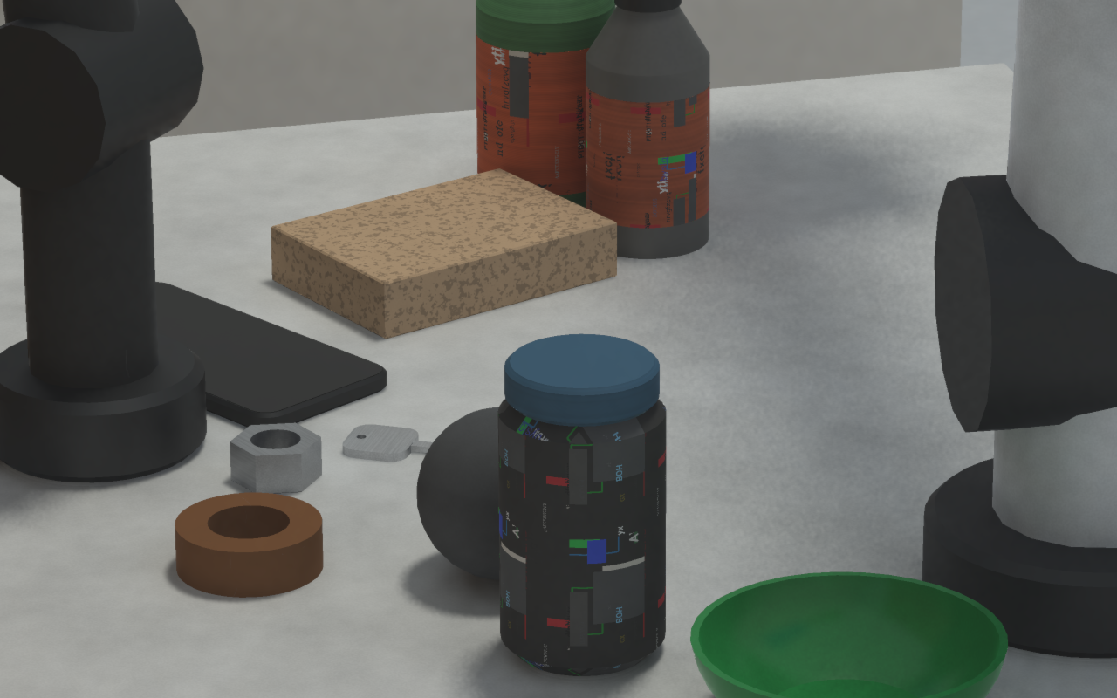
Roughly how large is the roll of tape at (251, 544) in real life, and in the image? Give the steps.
Physical span ≈ 5.6 cm
Endpoints: (176, 547), (322, 543)
Apparent span = √((322 − 176)² + (547 − 543)²) = 146 px
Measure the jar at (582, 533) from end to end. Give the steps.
Physical span ≈ 12.6 cm
Endpoints: (582, 334), (582, 675)
Apparent span = 675 − 334 = 341 px
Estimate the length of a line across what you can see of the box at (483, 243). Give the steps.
Physical span ≈ 14.0 cm
Endpoints: (294, 291), (598, 214)
Apparent span = √((598 − 294)² + (291 − 214)²) = 314 px
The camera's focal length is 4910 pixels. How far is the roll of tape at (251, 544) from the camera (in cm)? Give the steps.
Depth = focal length × physical span / apparent span = 4910 × 5.6 / 146 = 188.3 cm
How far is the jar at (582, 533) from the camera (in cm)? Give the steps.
Depth = focal length × physical span / apparent span = 4910 × 12.6 / 341 = 181.4 cm
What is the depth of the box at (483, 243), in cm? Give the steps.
Depth = focal length × physical span / apparent span = 4910 × 14.0 / 314 = 218.9 cm
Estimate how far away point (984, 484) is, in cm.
189.2
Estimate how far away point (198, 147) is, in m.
2.361
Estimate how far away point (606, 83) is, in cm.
219.4
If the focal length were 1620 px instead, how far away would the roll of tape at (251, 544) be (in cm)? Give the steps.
Depth = focal length × physical span / apparent span = 1620 × 5.6 / 146 = 62.1 cm
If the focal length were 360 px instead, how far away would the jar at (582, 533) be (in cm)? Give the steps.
Depth = focal length × physical span / apparent span = 360 × 12.6 / 341 = 13.3 cm
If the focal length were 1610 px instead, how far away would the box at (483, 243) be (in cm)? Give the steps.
Depth = focal length × physical span / apparent span = 1610 × 14.0 / 314 = 71.8 cm
